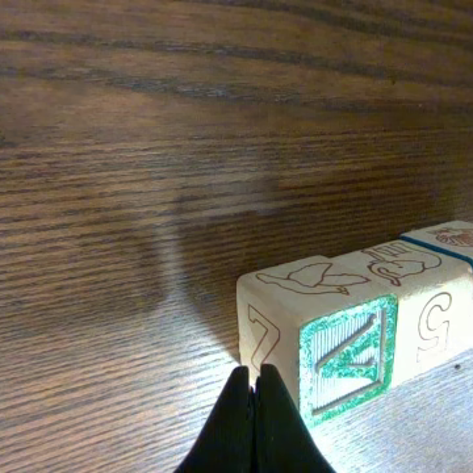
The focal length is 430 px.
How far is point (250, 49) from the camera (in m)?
0.105
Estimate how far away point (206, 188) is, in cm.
10.8
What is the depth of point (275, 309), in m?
0.101
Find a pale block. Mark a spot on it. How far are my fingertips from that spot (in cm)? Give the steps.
Where the fingertips would meet: pixel (255, 387), depth ≈ 9.5 cm
Pale block: pixel (428, 277), depth ≈ 11.5 cm
Forward = object depth − fingertip depth = 11.5 − 9.5 = 2.0 cm
Right of the fingertips ≈ 4.7 cm
Down from the fingertips ≈ -2.3 cm
Distance = √(forward² + right² + down²) = √(2.0² + 4.7² + (-2.3)²) = 5.6 cm
